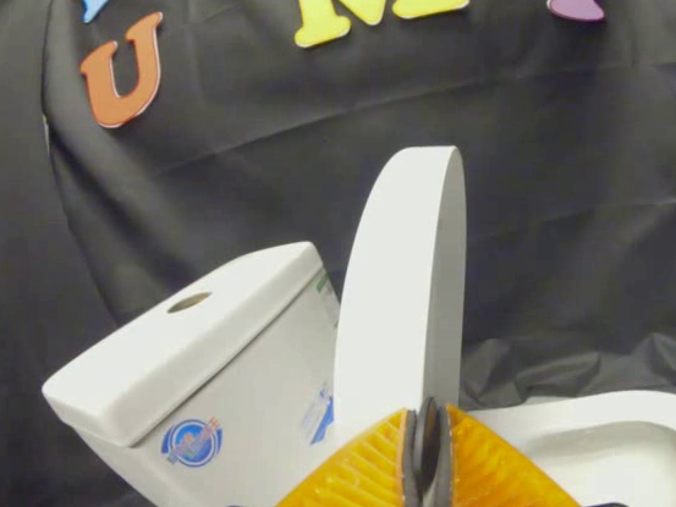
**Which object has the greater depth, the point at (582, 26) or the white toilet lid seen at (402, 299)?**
point at (582, 26)

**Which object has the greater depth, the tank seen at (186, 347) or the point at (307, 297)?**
point at (307, 297)

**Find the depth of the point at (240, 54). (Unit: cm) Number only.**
82.0

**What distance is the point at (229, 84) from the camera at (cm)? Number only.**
85.5

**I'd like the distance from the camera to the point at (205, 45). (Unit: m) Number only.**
0.825

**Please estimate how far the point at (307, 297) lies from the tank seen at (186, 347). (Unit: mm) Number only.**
213

